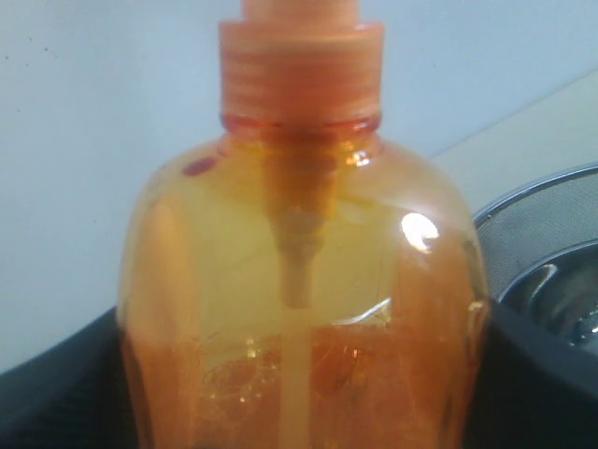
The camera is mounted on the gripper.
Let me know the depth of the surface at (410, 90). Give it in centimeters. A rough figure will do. It's about 50 cm away.
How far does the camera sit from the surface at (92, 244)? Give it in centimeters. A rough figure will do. Around 46 cm.
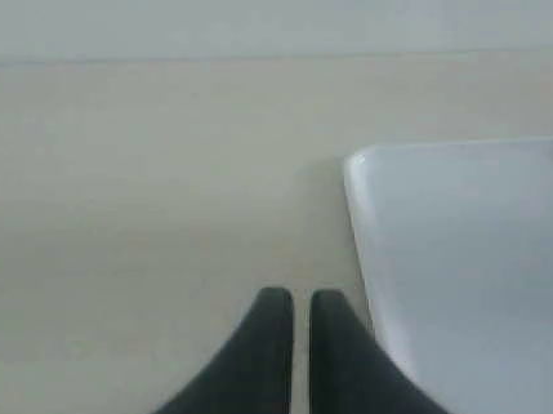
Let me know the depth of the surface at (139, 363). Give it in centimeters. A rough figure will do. It's about 35 cm away.
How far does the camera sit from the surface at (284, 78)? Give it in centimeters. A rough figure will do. Around 64 cm.
